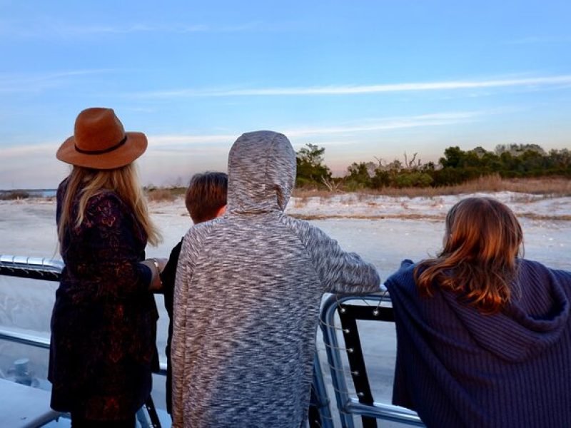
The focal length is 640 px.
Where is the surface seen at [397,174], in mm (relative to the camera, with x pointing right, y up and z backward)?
(3957, 1403, -22844)

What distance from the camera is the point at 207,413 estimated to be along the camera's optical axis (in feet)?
5.18

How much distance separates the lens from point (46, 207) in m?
24.0

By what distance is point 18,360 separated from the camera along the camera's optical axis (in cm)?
304

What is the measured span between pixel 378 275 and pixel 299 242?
0.99 ft

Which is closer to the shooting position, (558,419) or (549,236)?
(558,419)

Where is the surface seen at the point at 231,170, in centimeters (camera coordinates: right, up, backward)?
(-13, 11, -159)

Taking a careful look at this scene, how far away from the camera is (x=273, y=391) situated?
158 centimetres

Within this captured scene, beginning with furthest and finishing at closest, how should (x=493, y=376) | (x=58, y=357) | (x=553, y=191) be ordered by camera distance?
(x=553, y=191)
(x=58, y=357)
(x=493, y=376)

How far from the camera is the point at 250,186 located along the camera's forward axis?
5.07ft

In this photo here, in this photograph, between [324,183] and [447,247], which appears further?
[324,183]

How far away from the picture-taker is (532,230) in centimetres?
1638

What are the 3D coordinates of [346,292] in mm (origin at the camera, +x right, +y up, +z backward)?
(161, -206, -1701)

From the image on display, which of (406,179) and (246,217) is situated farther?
(406,179)

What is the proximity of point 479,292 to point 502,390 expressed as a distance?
24cm

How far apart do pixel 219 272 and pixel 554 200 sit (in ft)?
65.2

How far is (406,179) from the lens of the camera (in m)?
22.5

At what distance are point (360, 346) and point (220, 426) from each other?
0.61m

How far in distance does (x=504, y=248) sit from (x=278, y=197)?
566 mm

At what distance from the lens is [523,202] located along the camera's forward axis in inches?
753

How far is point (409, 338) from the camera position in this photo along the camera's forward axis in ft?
5.51

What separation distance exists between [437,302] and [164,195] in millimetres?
19577

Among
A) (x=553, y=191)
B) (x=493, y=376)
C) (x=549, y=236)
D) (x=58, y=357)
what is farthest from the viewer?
(x=553, y=191)
